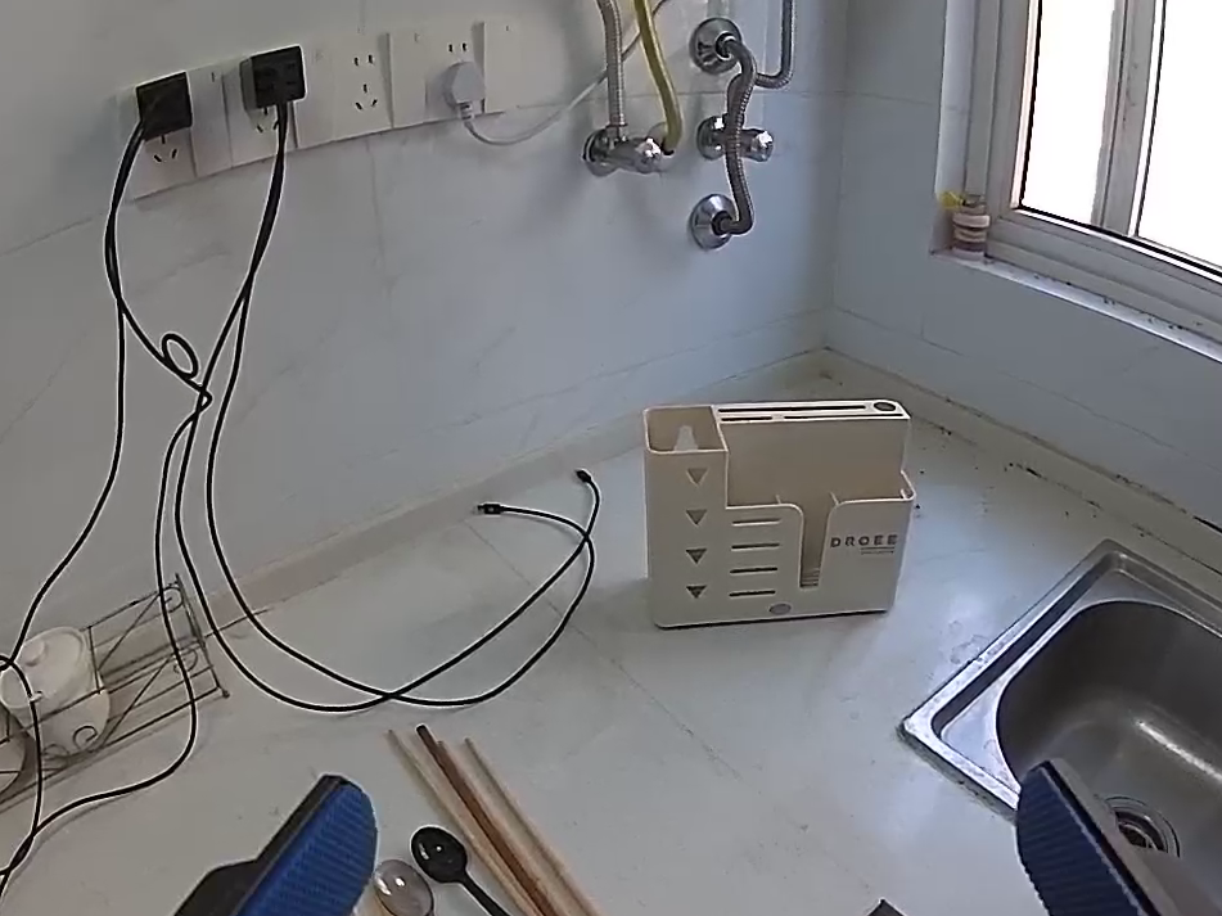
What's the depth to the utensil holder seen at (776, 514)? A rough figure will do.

24 inches

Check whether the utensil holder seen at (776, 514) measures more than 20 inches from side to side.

no

